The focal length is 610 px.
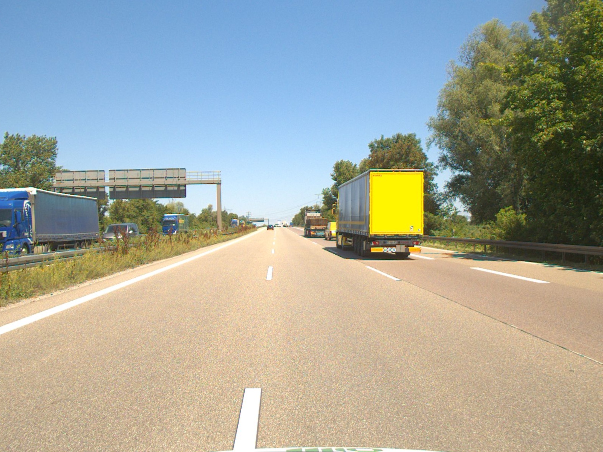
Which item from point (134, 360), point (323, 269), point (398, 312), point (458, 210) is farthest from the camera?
point (458, 210)

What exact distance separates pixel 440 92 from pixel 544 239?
47.6m

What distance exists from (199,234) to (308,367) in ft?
135

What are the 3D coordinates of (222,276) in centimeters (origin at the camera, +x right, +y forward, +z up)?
(-245, 1907, -151)

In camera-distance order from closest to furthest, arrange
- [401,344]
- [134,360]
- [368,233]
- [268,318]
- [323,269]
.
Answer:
[134,360], [401,344], [268,318], [323,269], [368,233]

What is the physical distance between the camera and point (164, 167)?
7627 cm

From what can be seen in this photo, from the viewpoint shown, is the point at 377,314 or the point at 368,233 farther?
the point at 368,233

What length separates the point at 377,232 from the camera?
27.4 metres

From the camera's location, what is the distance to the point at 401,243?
90.5ft

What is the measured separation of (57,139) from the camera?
7666 cm

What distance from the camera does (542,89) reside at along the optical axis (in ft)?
81.3

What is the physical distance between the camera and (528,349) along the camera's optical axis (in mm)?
7609

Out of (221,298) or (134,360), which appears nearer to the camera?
(134,360)

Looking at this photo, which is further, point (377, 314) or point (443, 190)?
point (443, 190)

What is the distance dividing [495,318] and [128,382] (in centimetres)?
655

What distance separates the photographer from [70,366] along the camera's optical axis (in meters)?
6.79

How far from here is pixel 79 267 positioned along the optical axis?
1891 cm

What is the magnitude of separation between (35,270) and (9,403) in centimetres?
1290

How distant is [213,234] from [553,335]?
47.9m

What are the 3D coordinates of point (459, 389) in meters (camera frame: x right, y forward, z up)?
(1.51, 5.82, -1.49)

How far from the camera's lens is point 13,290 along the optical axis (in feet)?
45.7

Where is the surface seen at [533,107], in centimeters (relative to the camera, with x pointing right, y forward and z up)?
(1002, 2627, 488)

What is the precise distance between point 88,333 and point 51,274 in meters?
8.03
